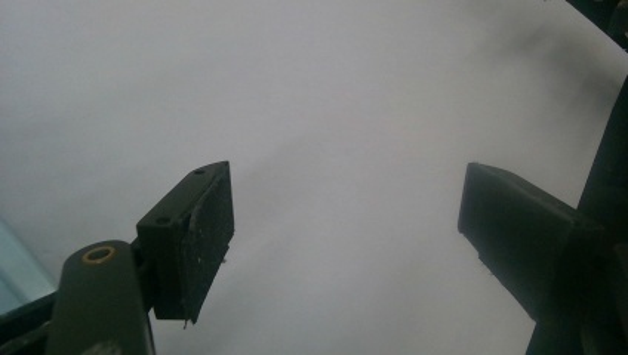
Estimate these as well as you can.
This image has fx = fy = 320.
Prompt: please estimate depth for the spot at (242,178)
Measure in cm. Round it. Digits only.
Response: 18

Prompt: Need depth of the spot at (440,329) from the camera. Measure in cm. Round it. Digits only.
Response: 18

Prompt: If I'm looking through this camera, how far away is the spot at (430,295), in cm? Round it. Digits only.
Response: 19

